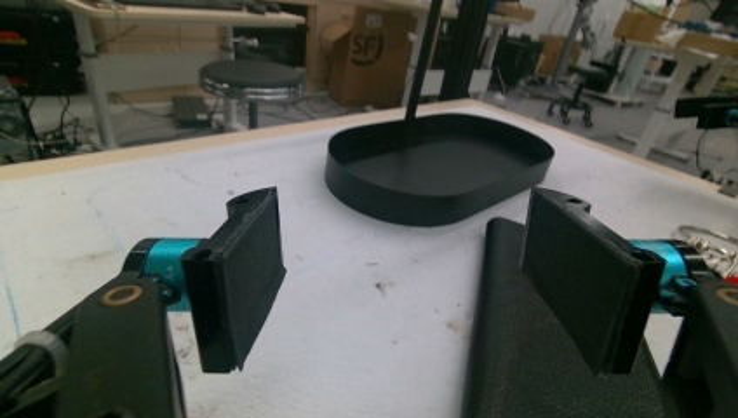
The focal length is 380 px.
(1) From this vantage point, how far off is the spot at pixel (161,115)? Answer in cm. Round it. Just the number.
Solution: 204
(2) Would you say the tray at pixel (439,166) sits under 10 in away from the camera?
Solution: no
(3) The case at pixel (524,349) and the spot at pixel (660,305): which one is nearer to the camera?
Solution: spot at pixel (660,305)
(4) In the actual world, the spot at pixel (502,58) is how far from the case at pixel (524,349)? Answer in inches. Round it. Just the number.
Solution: 152
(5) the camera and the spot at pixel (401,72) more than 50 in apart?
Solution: yes
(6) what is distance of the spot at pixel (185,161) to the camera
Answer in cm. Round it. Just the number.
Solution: 35
